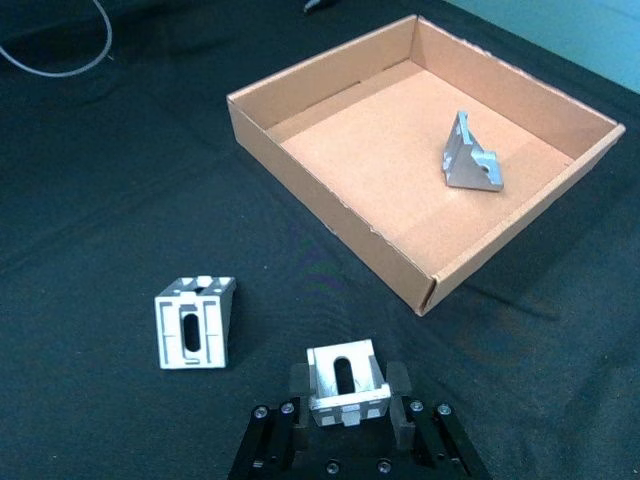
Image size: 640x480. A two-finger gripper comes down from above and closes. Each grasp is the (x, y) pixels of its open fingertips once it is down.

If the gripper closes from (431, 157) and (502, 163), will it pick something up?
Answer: Yes

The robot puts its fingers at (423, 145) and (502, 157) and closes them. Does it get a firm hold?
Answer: Yes

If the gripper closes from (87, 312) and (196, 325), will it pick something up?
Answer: No

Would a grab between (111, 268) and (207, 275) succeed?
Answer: No

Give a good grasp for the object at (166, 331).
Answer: [[150, 317], [250, 316]]

